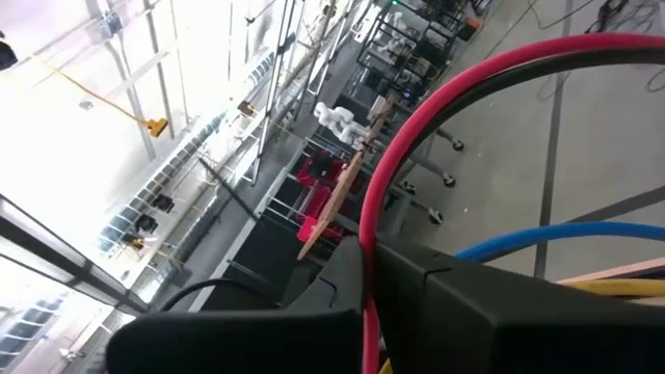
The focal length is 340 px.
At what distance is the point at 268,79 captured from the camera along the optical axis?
4884mm

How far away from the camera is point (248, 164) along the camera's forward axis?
4799mm

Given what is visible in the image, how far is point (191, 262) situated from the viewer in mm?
4216

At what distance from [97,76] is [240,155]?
2267 millimetres

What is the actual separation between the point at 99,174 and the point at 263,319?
12.477 ft

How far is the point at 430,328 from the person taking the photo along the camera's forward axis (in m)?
0.063

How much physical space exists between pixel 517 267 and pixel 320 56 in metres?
4.113

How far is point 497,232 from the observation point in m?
2.187

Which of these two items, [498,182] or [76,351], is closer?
[498,182]

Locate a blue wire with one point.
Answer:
[582, 231]

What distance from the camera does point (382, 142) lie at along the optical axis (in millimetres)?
3452

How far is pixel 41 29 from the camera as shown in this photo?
209.3 centimetres

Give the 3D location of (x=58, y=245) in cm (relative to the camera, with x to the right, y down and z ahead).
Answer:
(-166.9, 34.1, 200.6)

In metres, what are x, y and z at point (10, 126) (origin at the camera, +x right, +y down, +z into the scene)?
(-2.150, -0.420, 2.206)

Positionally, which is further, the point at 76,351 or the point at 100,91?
the point at 76,351

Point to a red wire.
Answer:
(429,103)

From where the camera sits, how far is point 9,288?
269.7cm

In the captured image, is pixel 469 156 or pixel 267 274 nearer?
pixel 469 156

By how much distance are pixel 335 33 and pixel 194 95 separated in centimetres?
220.6
